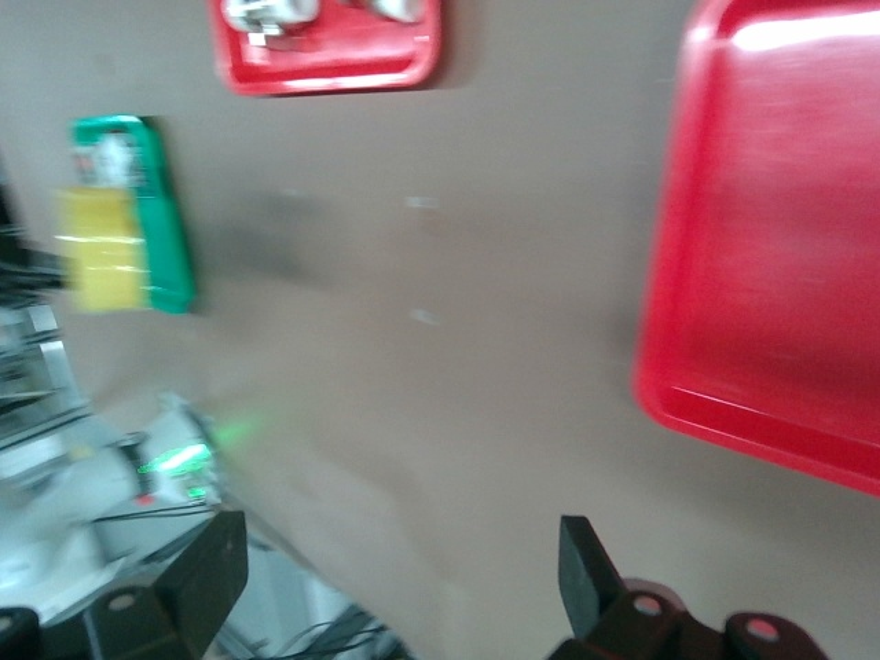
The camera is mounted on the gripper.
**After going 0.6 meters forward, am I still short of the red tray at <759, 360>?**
no

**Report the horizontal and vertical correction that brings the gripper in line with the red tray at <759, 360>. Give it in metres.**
0.261 right / 0.008 up

